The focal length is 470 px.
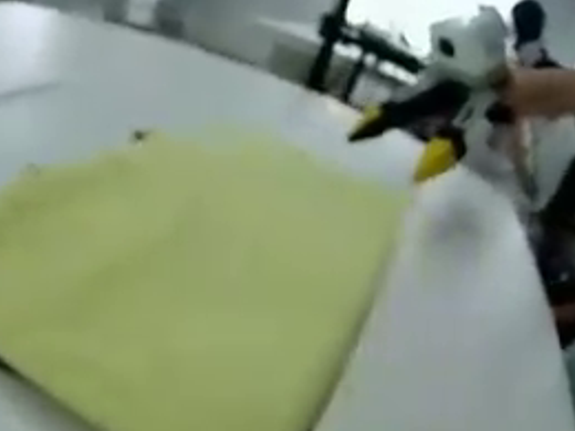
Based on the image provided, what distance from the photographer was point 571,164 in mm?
1037

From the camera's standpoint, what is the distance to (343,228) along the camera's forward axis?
37.3 centimetres

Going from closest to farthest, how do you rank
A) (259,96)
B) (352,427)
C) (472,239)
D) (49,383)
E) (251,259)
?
(49,383) → (352,427) → (251,259) → (472,239) → (259,96)

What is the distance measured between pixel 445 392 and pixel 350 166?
0.326m

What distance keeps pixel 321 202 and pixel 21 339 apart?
282mm

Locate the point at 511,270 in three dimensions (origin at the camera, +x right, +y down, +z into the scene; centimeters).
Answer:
(24.8, 4.8, 47.1)

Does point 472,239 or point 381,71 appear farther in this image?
point 381,71

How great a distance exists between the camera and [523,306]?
40.5 centimetres

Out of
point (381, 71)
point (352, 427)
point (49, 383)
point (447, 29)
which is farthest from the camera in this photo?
point (381, 71)

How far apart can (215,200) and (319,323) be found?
0.127 metres

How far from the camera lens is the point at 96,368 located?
0.555 ft

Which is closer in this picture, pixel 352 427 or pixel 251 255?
pixel 352 427

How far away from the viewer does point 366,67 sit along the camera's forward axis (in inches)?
86.63

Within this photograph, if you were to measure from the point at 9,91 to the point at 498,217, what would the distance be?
63.5 centimetres

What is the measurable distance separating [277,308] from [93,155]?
0.191 metres

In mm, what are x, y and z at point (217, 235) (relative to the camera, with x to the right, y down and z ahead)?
(-44, 12, 295)

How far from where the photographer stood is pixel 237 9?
4.401 metres

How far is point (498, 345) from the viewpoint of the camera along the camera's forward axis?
12.64 inches

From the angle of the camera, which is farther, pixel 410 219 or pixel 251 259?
pixel 410 219

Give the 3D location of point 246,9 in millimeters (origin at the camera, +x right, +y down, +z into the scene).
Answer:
(-313, -2070, 4391)

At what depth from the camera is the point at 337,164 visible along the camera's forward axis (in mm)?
524

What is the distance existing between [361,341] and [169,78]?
49.2 centimetres

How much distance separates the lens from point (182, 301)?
0.742 feet
